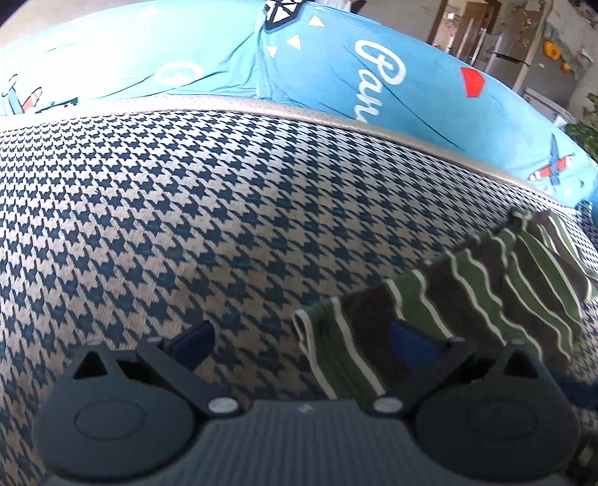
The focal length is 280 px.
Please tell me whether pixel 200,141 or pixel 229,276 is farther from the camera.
pixel 200,141
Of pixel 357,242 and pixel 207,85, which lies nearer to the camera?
pixel 357,242
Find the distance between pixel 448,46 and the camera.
130.5 inches
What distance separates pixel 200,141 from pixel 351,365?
10.7 inches
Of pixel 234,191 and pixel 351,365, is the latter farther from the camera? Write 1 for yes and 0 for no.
0
